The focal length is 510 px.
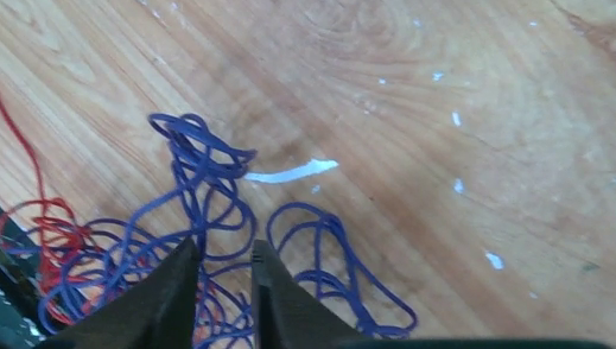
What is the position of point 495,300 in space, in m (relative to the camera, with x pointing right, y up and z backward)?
(0.060, -0.041, -0.171)

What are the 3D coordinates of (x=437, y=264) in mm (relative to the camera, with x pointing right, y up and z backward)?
(42, -29, -173)

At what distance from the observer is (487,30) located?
0.153 m

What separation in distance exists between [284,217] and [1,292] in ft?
0.509

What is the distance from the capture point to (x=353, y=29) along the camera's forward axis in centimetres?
16.2

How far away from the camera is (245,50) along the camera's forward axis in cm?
17.2

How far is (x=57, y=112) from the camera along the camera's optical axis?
7.76 inches

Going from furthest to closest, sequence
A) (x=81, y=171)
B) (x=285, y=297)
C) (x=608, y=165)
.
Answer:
(x=81, y=171) → (x=608, y=165) → (x=285, y=297)

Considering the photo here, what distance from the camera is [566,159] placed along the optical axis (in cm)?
15.6

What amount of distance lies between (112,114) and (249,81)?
59mm

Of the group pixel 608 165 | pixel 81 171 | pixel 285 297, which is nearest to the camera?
pixel 285 297

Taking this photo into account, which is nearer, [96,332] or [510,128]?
[96,332]

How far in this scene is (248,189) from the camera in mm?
183

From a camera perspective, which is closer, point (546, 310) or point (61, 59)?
point (546, 310)

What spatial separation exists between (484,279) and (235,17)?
0.387 feet

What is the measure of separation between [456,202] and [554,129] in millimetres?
34

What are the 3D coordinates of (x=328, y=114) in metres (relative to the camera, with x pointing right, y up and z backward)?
(0.006, 0.020, -0.170)

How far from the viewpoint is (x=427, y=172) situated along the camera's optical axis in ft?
0.547

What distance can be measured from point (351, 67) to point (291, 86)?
2.1cm

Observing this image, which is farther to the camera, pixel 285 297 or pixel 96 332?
pixel 285 297

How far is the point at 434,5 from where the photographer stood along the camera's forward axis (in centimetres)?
15.5

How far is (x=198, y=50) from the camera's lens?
176 mm

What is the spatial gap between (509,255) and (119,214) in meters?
0.144
